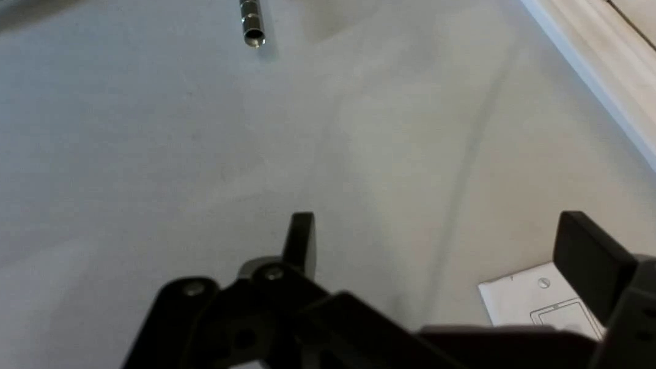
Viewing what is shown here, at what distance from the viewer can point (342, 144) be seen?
1.291 ft

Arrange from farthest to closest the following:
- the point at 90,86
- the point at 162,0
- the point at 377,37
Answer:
the point at 162,0 → the point at 90,86 → the point at 377,37

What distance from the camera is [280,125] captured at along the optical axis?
0.43 metres

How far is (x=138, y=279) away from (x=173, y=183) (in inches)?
3.66

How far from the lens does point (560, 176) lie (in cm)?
32.0

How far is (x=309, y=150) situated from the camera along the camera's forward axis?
1.312 ft

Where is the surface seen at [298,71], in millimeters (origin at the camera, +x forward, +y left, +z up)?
(457, 30, 114)

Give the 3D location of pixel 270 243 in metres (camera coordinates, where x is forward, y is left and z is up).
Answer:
(0.364, 0.046, -0.047)

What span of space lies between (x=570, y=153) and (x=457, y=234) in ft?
0.35

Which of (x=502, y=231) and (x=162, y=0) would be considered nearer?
(x=502, y=231)

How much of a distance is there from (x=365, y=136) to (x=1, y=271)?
0.34 m

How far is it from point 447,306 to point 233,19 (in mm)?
406

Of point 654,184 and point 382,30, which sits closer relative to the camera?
point 654,184

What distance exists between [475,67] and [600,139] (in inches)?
4.89

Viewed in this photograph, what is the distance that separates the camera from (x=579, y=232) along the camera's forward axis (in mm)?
142

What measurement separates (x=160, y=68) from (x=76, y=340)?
0.966 feet

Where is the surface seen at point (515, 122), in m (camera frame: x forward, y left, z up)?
(0.355, -0.152, 0.050)

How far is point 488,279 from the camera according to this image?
11.72 inches

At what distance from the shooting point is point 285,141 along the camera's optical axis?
1.356 ft

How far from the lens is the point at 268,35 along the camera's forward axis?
497 mm

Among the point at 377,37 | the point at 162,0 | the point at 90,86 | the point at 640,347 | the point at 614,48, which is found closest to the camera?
the point at 640,347

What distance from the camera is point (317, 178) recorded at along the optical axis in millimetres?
382
